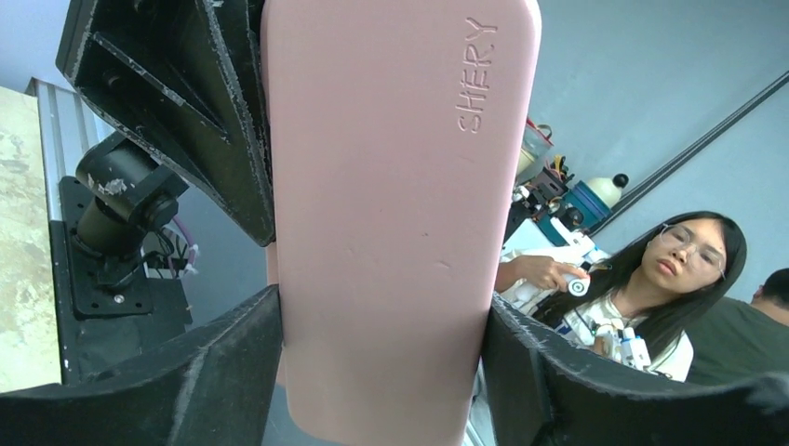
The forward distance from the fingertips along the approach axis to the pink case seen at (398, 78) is 6 millimetres.
